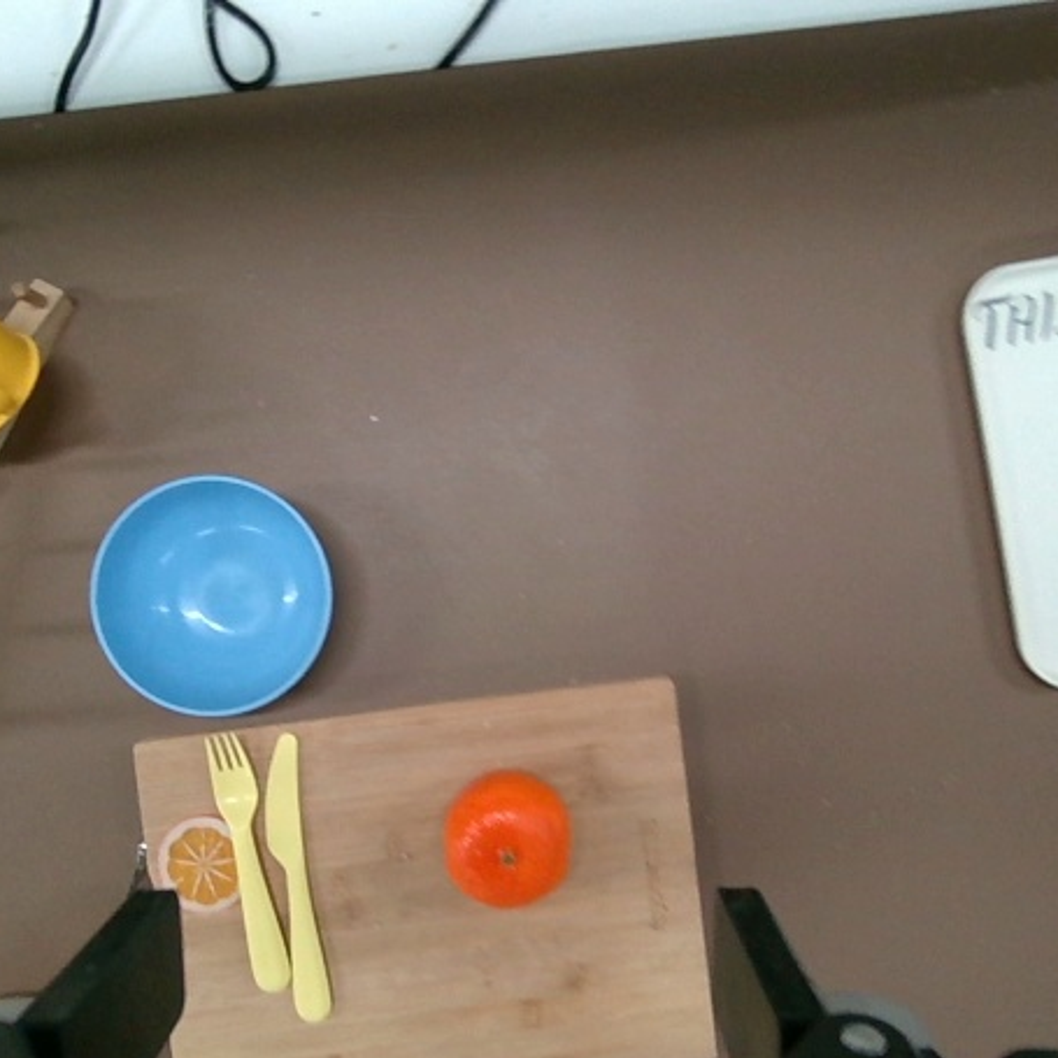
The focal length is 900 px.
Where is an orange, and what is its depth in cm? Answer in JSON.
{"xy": [510, 838], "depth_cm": 48.6}
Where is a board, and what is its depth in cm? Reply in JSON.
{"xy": [547, 977], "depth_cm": 54.5}
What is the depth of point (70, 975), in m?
0.12
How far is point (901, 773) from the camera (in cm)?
56.1
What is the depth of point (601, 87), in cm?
56.1
